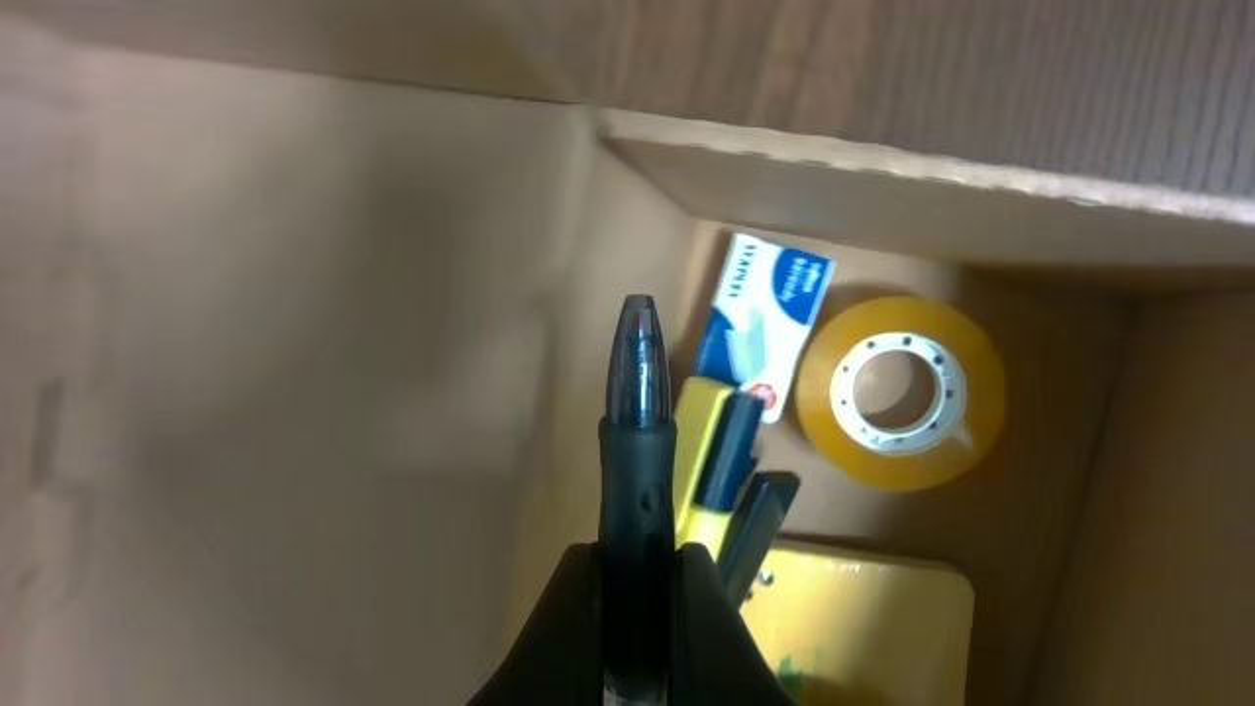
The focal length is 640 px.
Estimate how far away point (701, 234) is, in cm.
19.7
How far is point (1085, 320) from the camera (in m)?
0.179
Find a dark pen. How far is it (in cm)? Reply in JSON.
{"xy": [638, 442], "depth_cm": 8.1}
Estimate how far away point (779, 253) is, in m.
0.184
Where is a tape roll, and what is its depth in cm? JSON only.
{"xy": [912, 385], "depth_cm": 18.5}
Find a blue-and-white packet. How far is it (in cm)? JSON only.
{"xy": [771, 310], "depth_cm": 18.6}
